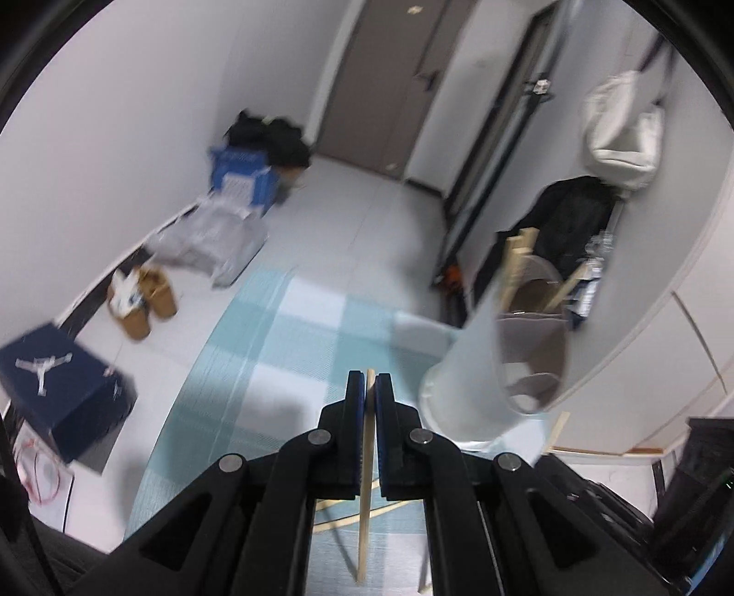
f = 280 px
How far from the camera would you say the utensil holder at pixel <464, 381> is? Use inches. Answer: 8.5 in
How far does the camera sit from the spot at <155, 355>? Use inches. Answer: 23.6 in
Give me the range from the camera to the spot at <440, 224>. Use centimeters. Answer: 188.5 cm
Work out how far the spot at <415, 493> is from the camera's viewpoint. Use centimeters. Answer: 6.4 cm
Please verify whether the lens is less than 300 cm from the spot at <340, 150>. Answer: yes
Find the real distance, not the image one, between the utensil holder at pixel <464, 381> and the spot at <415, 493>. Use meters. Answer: 0.166 m
